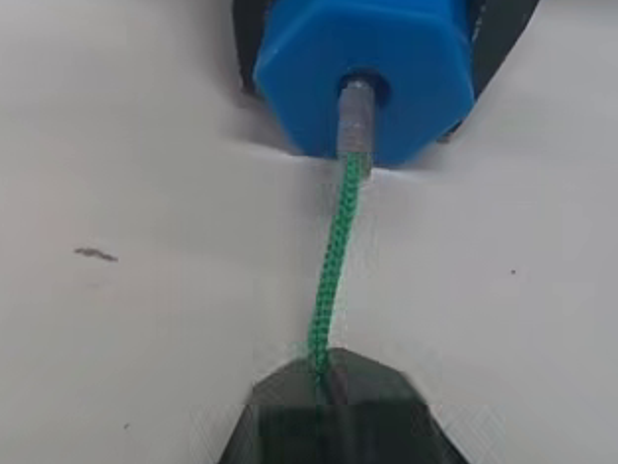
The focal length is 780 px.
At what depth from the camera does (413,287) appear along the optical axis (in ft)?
0.374

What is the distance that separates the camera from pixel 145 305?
0.351ft

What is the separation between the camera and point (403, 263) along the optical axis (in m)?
0.116

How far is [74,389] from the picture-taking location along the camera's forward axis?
98mm

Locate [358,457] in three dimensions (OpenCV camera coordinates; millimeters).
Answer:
(4, 20, 69)

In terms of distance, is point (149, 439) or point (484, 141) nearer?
point (149, 439)

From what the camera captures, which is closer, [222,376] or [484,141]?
[222,376]

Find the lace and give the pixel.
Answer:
(330, 269)

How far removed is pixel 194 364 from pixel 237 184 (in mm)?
31

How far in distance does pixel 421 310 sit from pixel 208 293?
0.030m

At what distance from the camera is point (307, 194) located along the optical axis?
0.122 metres

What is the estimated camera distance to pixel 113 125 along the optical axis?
126mm

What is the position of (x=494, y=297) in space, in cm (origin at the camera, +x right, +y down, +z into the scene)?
(2.7, 1.0, 11.5)

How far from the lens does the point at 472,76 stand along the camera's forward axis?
125mm

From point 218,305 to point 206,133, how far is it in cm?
3.2

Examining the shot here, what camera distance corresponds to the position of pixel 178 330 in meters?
0.105
